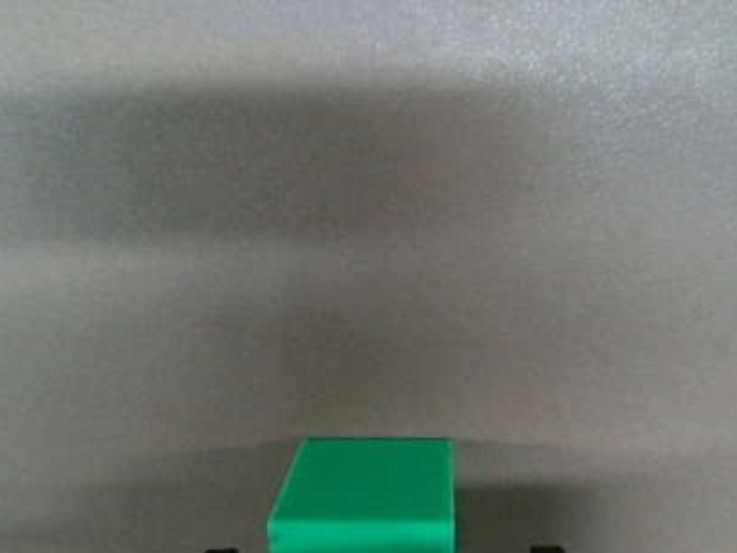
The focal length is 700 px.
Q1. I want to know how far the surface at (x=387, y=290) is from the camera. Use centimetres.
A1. roughly 14.7 cm

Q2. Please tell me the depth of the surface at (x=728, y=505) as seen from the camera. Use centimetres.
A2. roughly 15.1 cm

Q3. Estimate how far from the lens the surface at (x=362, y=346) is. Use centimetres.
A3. roughly 15.1 cm

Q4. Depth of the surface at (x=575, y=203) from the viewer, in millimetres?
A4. roughly 139 mm

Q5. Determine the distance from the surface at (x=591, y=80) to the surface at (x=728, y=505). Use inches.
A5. roughly 3.9 in

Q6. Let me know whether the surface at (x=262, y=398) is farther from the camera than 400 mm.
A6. no

